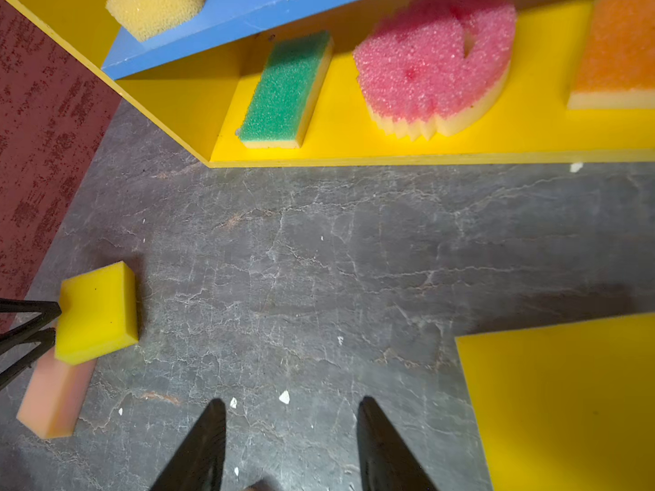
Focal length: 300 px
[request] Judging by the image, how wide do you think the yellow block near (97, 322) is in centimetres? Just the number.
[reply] 7.7
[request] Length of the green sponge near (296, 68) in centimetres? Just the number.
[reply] 11.6
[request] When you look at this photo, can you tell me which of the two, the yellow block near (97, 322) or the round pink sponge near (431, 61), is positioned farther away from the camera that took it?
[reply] yellow block
